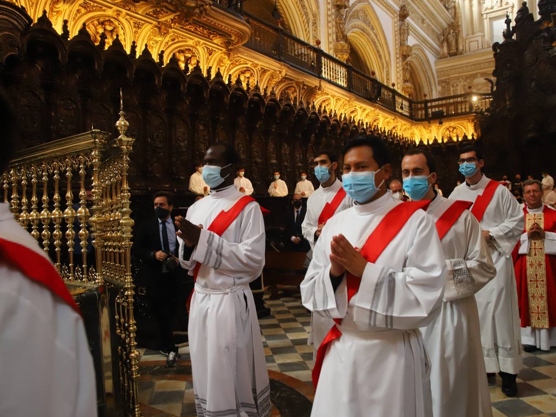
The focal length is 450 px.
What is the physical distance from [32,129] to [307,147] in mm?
9175

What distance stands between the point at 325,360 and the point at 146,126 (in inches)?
349

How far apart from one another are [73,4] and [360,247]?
9173 millimetres

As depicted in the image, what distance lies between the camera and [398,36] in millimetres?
24136

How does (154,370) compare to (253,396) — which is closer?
(253,396)

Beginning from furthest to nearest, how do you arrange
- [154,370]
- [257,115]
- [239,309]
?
1. [257,115]
2. [154,370]
3. [239,309]

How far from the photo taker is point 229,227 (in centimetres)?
318

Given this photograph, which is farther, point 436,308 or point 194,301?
point 194,301

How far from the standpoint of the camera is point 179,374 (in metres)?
4.61

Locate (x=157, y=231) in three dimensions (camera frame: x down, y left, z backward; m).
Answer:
(0.27, 1.39, -5.19)

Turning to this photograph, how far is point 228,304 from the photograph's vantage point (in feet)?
10.0

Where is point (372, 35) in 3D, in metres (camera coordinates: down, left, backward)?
(-8.51, -4.64, -21.95)

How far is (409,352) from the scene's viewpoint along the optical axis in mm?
1960

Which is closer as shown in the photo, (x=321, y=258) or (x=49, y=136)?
(x=321, y=258)

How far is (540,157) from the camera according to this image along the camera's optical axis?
17.6 metres

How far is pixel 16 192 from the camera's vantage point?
12.2ft

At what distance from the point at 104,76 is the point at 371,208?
27.6 ft

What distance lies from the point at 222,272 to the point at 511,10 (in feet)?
104

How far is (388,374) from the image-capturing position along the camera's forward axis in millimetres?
1887

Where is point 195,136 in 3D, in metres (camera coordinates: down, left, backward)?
(-1.75, 2.02, -10.97)

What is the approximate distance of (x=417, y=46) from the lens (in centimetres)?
2685

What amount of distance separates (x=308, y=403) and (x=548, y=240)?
362cm

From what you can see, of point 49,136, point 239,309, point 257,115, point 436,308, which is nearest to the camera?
point 436,308
